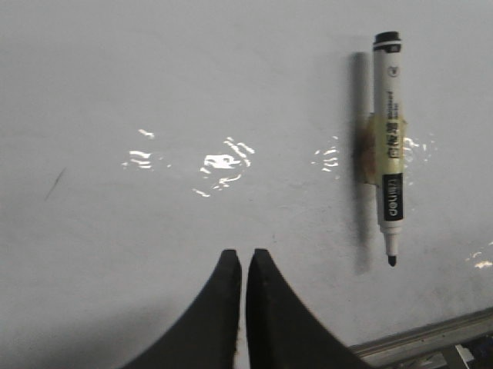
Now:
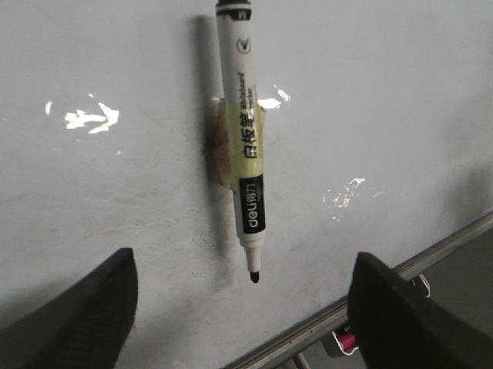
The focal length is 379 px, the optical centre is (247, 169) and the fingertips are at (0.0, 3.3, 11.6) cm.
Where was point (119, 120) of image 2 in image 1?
[296, 127]
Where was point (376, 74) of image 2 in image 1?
out of view
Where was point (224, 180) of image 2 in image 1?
[369, 178]
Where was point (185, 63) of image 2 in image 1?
[344, 87]
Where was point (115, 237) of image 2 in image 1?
[287, 213]
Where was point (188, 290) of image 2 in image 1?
[334, 266]
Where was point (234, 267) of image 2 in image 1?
[373, 257]
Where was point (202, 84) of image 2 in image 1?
[356, 103]
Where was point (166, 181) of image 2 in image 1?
[323, 176]
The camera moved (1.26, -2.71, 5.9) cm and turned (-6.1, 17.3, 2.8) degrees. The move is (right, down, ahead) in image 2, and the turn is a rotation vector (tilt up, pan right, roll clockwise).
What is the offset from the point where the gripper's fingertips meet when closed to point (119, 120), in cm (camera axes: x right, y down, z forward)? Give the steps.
Same point in image 1: (296, 127)
Lens distortion: small
Without the rotation = (296, 127) rotated by (6.1, -17.3, -2.8) degrees = (177, 85)
Disparity in x = 177 - 119 = 58 px
Pixels from centre = 177 - 247 = -70 px
Depth = (focal length * move right - pixels from centre * move ahead) / disparity = (379 * 1.26 - (-70) * 5.9) / 58 = (477.54 - (-413)) / 58 = 890.54 / 58 = 15.4 cm
Right of the camera = (x - centre x) * depth / focal length = (119 - 247) * 15.4 / 379 = -5.2 cm
Down from the camera = (y - centre y) * depth / focal length = (120 - 169) * 15.4 / 379 = -2.0 cm
From the fingertips = (right, down, depth) - fingertips = (-5.2, -2.0, 15.4) - (0.0, 3.3, 11.6) = (-5.2, -5.3, 3.8) cm
Between the fingers? no
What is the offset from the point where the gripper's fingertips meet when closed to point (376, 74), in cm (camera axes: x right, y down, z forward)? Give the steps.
Same point in image 1: out of view, so can't triangulate
Depth ≈ 26.2 cm
Right of the camera = (x - centre x) * depth / focal length = (376 - 247) * 26.2 / 379 = 8.9 cm
Down from the camera = (y - centre y) * depth / focal length = (74 - 169) * 26.2 / 379 = -6.6 cm
From the fingertips = (right, down, depth) - fingertips = (8.9, -6.6, 26.2) - (0.0, 3.3, 11.6) = (8.9, -9.9, 14.6) cm
Between the fingers? no
